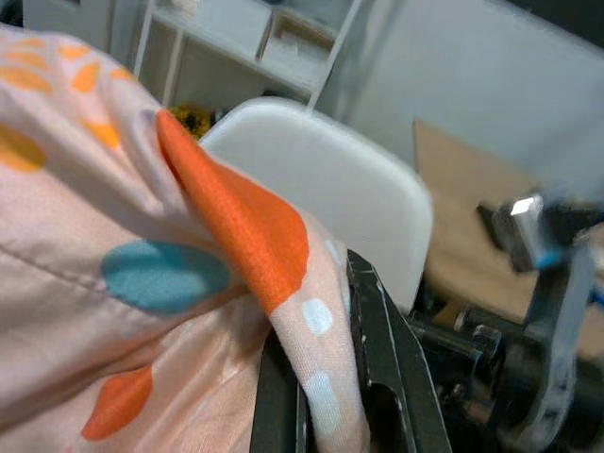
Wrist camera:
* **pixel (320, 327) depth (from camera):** 6.7 cm
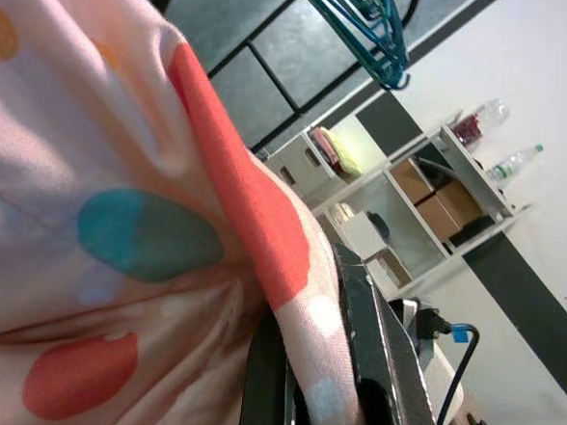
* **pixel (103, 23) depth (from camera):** 7.5 cm
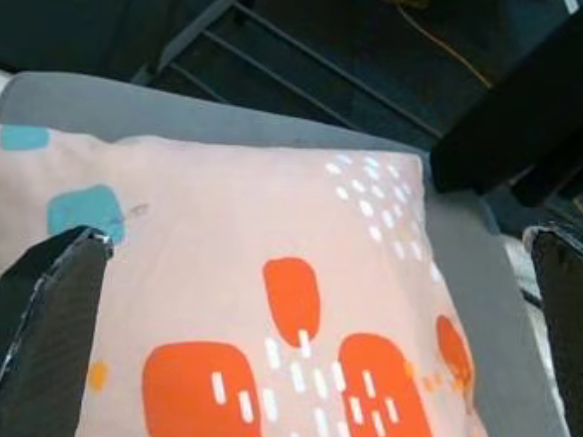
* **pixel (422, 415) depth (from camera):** 44.0 cm
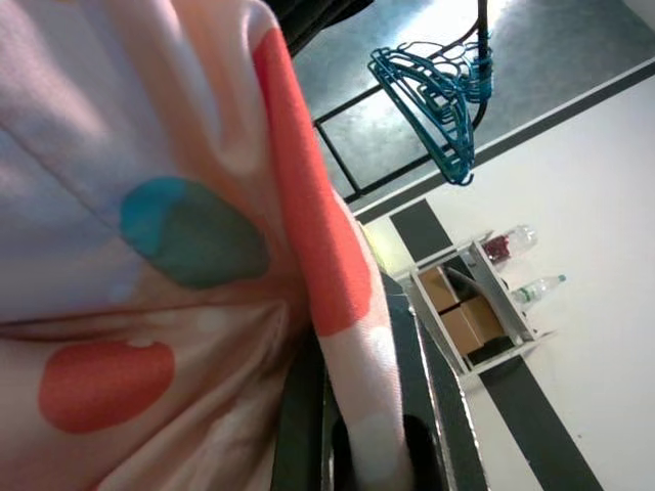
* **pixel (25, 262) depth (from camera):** 6.8 cm
